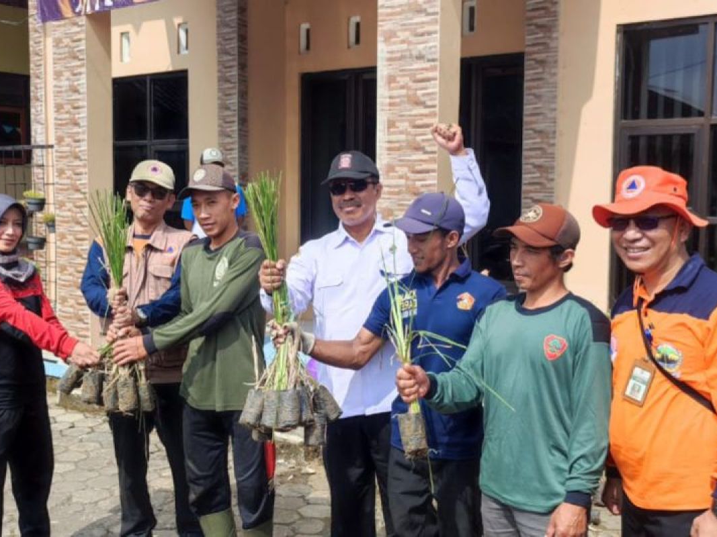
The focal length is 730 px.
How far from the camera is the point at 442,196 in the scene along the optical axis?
8.97 feet

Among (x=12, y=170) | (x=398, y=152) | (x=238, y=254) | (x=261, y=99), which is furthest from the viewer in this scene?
(x=12, y=170)

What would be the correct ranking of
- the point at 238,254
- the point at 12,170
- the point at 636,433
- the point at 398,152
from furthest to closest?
the point at 12,170 > the point at 398,152 > the point at 238,254 > the point at 636,433

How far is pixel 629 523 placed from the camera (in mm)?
2329

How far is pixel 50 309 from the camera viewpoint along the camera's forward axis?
3.66m

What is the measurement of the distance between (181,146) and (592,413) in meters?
7.86

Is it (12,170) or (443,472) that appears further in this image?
(12,170)

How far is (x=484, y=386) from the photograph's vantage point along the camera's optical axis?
2.44 m

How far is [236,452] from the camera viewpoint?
324 cm

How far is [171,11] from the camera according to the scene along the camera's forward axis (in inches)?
353

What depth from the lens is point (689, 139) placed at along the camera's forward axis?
19.6 ft

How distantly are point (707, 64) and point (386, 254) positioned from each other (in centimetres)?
410

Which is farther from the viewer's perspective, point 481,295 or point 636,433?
point 481,295

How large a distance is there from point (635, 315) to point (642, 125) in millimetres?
4317

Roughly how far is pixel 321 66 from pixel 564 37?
310 cm

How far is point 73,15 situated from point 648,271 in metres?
6.30

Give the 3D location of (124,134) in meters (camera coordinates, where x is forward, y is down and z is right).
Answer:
(9.81, -1.79, -3.12)

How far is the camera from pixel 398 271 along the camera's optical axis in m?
3.03

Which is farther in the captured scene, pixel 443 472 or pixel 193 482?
pixel 193 482

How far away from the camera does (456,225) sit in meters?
2.73

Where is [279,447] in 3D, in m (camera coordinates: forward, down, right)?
(5.32, 1.30, -0.57)

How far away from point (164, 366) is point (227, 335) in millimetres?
484

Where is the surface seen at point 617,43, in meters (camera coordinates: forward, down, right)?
(6.12, -1.88, 2.16)
